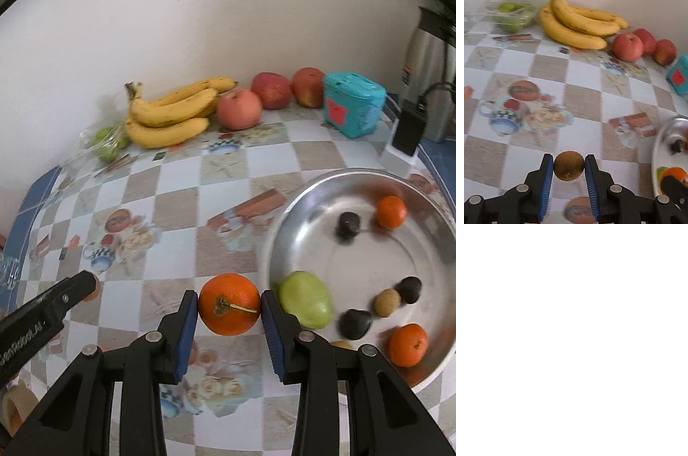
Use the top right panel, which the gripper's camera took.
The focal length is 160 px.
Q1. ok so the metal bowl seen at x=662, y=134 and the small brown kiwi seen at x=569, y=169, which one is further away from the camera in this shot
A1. metal bowl

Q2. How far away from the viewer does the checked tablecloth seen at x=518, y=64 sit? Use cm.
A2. 26.7

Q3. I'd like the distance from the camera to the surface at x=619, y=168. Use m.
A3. 0.220

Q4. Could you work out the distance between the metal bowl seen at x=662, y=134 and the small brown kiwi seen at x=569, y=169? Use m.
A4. 0.190

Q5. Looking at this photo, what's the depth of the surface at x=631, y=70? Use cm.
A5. 34.1

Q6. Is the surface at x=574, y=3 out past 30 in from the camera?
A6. no

